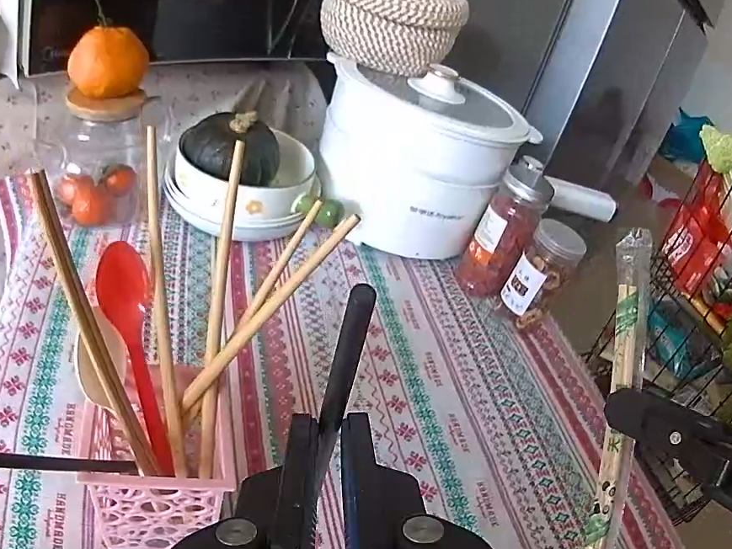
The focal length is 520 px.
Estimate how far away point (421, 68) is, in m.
0.556
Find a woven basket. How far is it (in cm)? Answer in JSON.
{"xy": [390, 19], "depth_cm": 49.7}
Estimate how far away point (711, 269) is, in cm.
49.8
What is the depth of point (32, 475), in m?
0.293
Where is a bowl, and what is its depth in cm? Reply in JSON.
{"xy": [273, 201], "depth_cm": 50.9}
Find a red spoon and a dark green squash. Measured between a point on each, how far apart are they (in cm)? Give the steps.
Red spoon: pixel (124, 278), depth ≈ 23.3 cm
Dark green squash: pixel (208, 145), depth ≈ 49.6 cm
Difference in the image plane ≈ 14.6 cm
Depth difference = 49.6 − 23.3 = 26.3 cm
Straight-line distance = √(difference in the image plane² + depth difference²) = √(14.6² + 26.3²) = 30.1 cm
